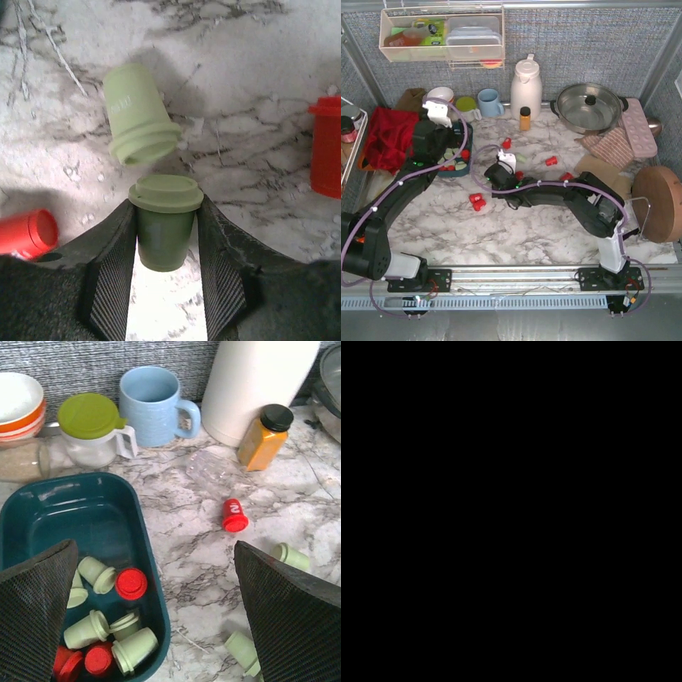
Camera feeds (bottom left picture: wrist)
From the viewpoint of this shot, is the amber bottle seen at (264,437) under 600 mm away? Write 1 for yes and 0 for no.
1
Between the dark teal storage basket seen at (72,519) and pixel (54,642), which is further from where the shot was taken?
The dark teal storage basket seen at (72,519) is deeper.
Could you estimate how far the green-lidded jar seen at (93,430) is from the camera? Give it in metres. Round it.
The depth is 0.37 m.
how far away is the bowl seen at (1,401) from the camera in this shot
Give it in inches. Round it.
The bowl seen at (1,401) sits about 16 in away.
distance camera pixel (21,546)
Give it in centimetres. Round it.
Approximately 34 cm.
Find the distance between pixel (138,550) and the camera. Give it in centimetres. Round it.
About 36 cm from the camera.
